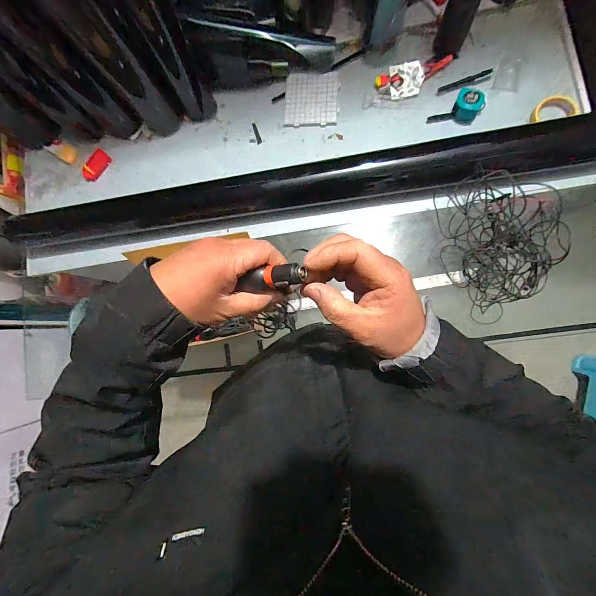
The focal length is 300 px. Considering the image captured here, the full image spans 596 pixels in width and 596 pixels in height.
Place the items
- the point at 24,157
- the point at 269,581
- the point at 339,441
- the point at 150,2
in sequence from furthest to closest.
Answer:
the point at 24,157 > the point at 150,2 > the point at 339,441 > the point at 269,581

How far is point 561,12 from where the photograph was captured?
73.1cm

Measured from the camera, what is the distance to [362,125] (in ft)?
2.643

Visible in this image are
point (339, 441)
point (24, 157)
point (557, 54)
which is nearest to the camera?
point (339, 441)

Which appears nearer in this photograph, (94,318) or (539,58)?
(94,318)

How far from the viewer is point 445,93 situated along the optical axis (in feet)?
2.559

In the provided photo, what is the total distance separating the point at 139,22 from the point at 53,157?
52.0 centimetres

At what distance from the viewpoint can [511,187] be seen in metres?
0.643

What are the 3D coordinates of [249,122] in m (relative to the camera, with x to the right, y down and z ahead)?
(-0.140, -0.502, 0.855)

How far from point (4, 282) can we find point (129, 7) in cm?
147.6

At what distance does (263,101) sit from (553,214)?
781 mm

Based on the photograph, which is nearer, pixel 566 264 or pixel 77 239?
pixel 77 239

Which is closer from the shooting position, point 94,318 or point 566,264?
point 94,318

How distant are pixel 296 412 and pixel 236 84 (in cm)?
89.6

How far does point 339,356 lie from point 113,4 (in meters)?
0.846

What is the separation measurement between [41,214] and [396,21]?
1118mm

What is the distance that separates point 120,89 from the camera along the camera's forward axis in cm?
79.3

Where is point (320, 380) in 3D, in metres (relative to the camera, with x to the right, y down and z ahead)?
(0.024, 0.088, 0.320)

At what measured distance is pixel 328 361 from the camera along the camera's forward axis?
1.149 feet

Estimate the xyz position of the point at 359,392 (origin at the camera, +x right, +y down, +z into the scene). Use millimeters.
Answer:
(59, 91, 287)

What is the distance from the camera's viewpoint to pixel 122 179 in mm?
901

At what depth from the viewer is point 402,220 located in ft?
2.601

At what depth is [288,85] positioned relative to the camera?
32.48 inches
